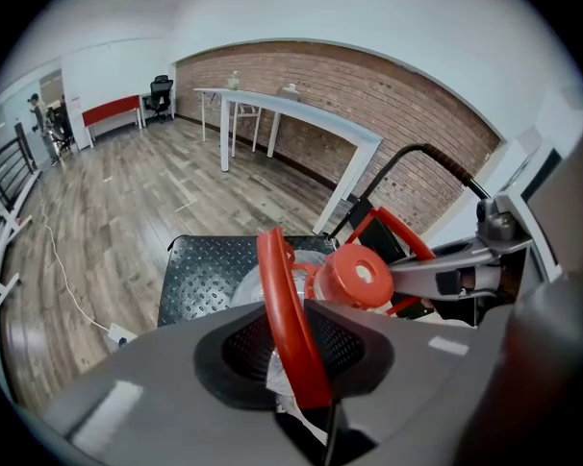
I want to know how far the white table at (307, 110) is from the camera. Roughly is fine.
603 mm.
Tell me the distance from the viewpoint to the spot at pixel (345, 160). Roughly is fine.
1333 mm.
For the log: distance between the spot at pixel (386, 162) and the white table at (307, 110)? Roughly is fine.
946 mm.
How far apart are the spot at pixel (420, 233) and the spot at pixel (204, 195) in real space, point to point? Roughly is fine.
2099 mm.
Depth to the spot at pixel (374, 224), please. Roughly is fine.
513 mm.
If I'm looking through this camera, how far away is the spot at pixel (386, 162)? Roughly is fine.
1117 mm.
Could you figure out which of the spot at pixel (420, 233) and the spot at pixel (204, 195) is farther away?
The spot at pixel (420, 233).
depth of the spot at pixel (381, 155) relative to the spot at pixel (183, 254), how much more
Roughly is fine.
549 mm.
